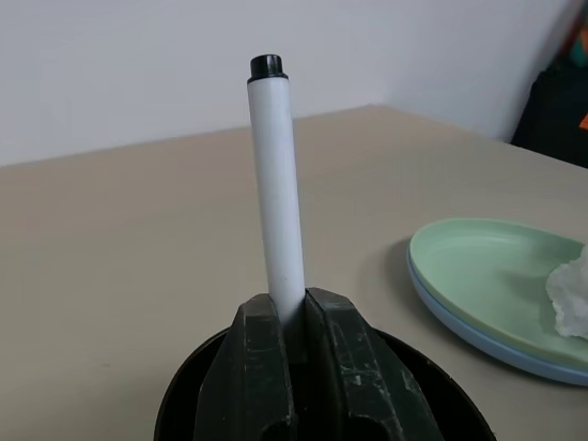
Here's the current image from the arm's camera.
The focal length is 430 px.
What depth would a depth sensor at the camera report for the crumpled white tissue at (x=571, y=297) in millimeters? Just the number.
312
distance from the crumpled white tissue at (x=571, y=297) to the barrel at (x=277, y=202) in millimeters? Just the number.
322
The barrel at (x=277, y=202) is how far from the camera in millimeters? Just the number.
96
